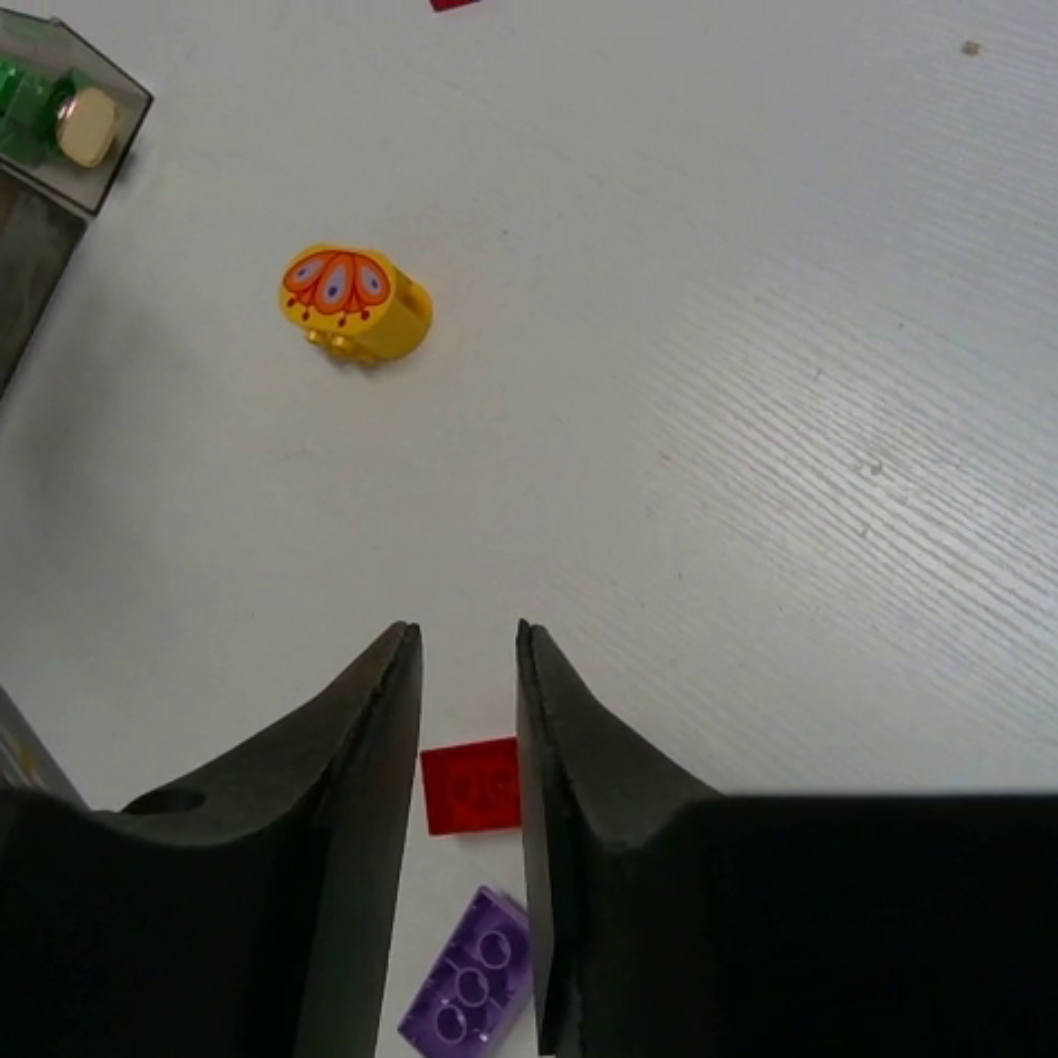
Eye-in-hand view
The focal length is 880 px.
[INFO] width across the yellow lego @ (358, 306) (cm): 6.5
[INFO] Distance (the small red lego @ (472, 780), the yellow lego @ (358, 306)) (cm): 20.2
